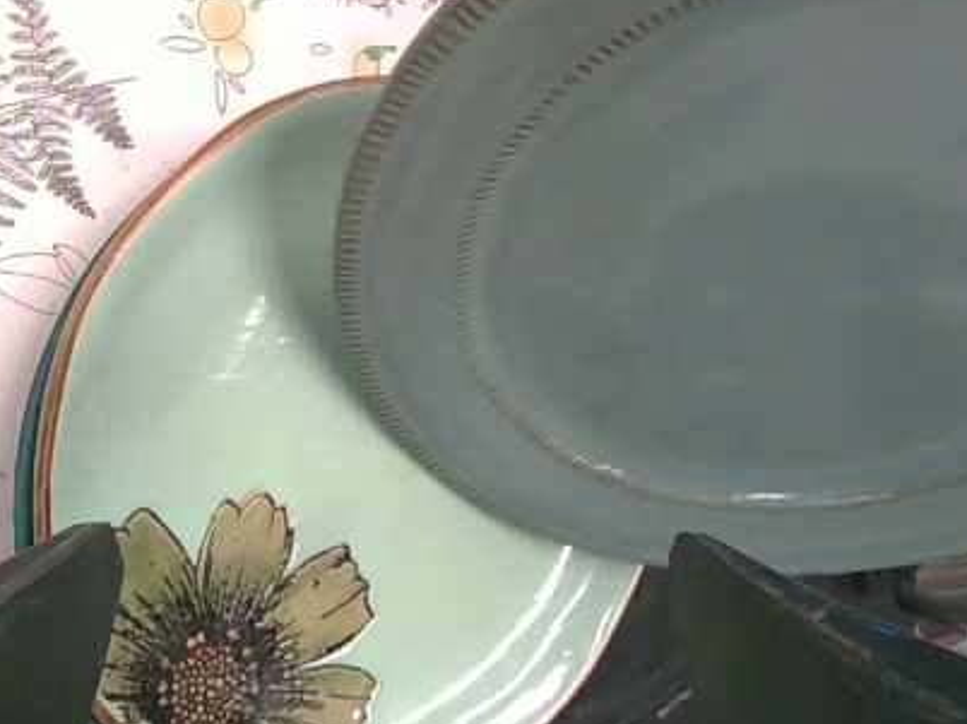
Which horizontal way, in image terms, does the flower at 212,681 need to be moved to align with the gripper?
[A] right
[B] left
[A] right
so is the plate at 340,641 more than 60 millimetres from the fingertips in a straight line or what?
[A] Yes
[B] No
[A] Yes
